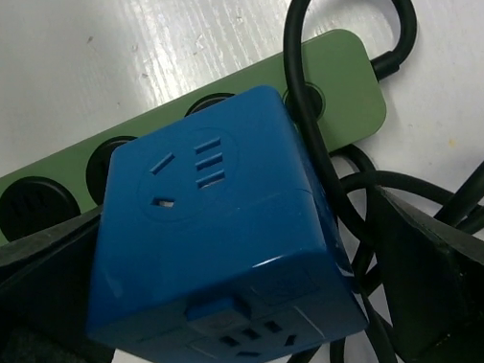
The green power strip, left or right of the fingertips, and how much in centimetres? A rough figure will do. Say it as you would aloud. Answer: Three centimetres right.
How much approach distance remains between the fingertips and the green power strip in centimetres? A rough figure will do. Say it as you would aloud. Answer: Four centimetres.
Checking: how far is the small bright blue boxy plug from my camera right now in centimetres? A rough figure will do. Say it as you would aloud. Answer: Eight centimetres.
